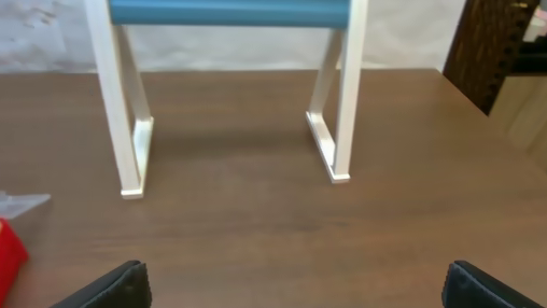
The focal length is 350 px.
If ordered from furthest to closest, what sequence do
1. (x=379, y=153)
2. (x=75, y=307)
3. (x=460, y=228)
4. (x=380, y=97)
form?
1. (x=380, y=97)
2. (x=379, y=153)
3. (x=460, y=228)
4. (x=75, y=307)

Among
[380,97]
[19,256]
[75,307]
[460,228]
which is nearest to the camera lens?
[75,307]

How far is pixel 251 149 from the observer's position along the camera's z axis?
0.560m

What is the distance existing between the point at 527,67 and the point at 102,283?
1.130m

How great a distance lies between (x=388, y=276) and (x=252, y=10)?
340 mm

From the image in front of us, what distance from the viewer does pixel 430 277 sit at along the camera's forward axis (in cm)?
40.0

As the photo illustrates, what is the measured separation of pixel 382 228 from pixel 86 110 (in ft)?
1.676

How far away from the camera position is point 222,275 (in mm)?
392

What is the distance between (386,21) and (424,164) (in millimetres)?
357

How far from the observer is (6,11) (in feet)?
2.031

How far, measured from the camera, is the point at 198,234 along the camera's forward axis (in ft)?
1.423

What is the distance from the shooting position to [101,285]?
8.1 centimetres

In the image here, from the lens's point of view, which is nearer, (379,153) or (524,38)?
(379,153)

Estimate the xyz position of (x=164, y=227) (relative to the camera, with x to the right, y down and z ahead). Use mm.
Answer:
(-133, 90, 438)

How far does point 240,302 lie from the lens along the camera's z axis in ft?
1.215

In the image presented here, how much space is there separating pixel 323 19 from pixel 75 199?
1.249ft

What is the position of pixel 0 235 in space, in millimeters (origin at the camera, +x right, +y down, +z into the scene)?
(-264, 79, 357)

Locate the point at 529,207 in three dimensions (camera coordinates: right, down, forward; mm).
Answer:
(378, 79, 493)

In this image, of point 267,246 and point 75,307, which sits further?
point 267,246

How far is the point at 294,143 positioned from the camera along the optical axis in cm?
57.6

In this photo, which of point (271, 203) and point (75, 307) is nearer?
point (75, 307)

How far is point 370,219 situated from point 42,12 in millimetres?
641

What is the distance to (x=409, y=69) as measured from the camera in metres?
0.810
